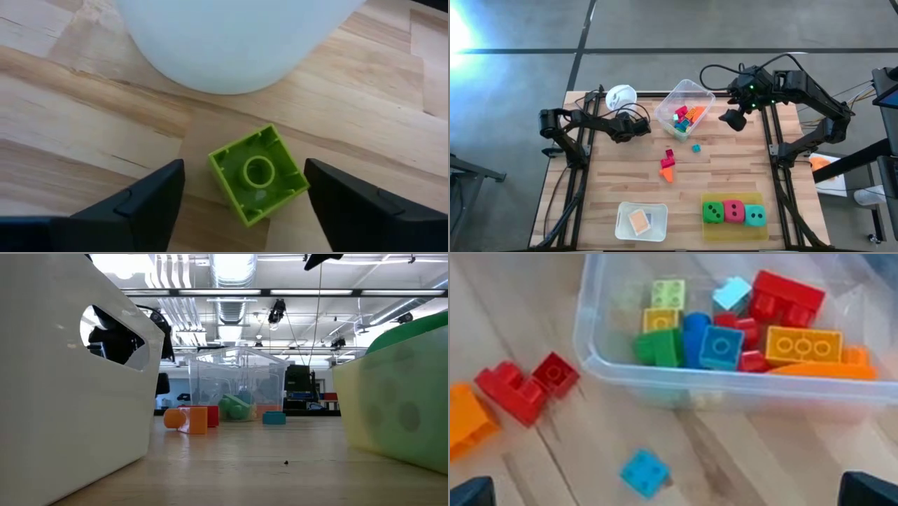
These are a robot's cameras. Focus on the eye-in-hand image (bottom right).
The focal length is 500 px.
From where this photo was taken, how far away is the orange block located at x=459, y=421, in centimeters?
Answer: ~47 cm
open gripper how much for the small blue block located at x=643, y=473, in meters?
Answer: ~0.04 m
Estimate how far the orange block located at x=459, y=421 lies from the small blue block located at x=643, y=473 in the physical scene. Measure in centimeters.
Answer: ~18 cm
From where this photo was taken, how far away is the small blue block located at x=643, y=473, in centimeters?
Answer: ~44 cm
